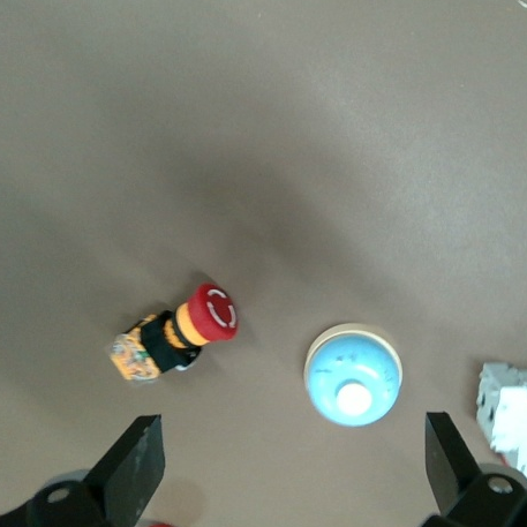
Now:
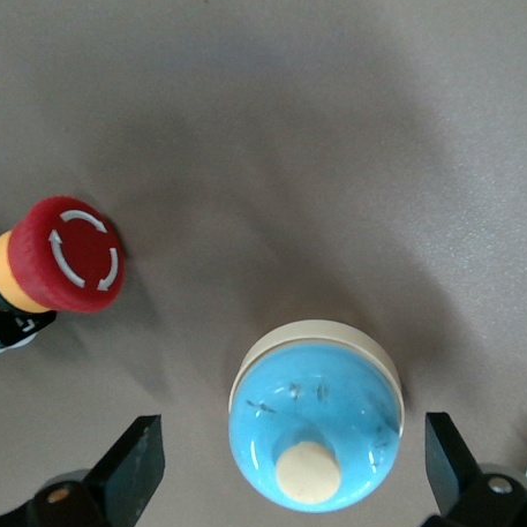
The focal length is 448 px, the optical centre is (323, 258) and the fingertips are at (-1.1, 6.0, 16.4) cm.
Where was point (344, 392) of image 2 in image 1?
[366, 357]
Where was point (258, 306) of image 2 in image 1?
[310, 322]
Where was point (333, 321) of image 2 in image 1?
[353, 322]
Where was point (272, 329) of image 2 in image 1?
[321, 333]
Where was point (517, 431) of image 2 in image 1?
[467, 365]
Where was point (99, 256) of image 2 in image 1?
[226, 310]
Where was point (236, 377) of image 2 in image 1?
[306, 362]
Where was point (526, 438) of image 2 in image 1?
[473, 368]
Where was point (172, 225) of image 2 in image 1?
[257, 288]
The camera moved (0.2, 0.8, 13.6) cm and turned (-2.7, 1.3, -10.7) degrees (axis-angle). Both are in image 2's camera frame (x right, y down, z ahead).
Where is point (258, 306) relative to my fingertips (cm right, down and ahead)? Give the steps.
Match in image 1: (310, 322)
Lens distortion: small
Corrected for the turn = (310, 322) rotated by (2.7, -1.3, 10.7) degrees = (290, 296)
Shift in x = 290 − 258 = 32 px
Pixels from centre = 290 − 323 = -33 px
Depth = (focal length × move right − pixels from centre × move ahead) ÷ shift = (448 × 0.2 − (-33) × 13.6) ÷ 32 = (89.6 − (-448.8)) ÷ 32 = 538.4 ÷ 32 = 16.8 cm
Right of the camera = (x − centre x) × depth ÷ focal length = (258 − 323) × 16.8 ÷ 448 = -2.4 cm
Down from the camera = (y − centre y) × depth ÷ focal length = (306 − 258) × 16.8 ÷ 448 = 1.8 cm
From the fingertips = (right, down, depth) − fingertips = (-2.4, 1.8, 16.8) − (-1.1, 6.0, 16.4) = (-1.3, -4.2, 0.4) cm
If I closed now, would that point be between the fingertips? no
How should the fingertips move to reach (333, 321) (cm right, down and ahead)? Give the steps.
Match in image 1: (353, 322)
Lens distortion: small
Corrected for the turn = (353, 322) rotated by (2.7, -1.3, 10.7) degrees = (332, 304)
Shift in y = 304 − 321 = -17 px
Pixels from centre = 304 − 258 = 46 px
Depth = (focal length × move down − pixels from centre × move ahead) ÷ shift = (448 × 0.8 − 46 × 13.6) ÷ (-17) = (358.4 − 625.6) ÷ (-17) = -267.2 ÷ (-17) = 15.7 cm
Right of the camera = (x − centre x) × depth ÷ focal length = (333 − 323) × 15.7 ÷ 448 = 0.4 cm
Down from the camera = (y − centre y) × depth ÷ focal length = (321 − 258) × 15.7 ÷ 448 = 2.2 cm
From the fingertips = (right, down, depth) − fingertips = (0.4, 2.2, 15.7) − (-1.1, 6.0, 16.4) = (1.5, -3.8, -0.7) cm
If I closed now, would that point be between the fingertips? no
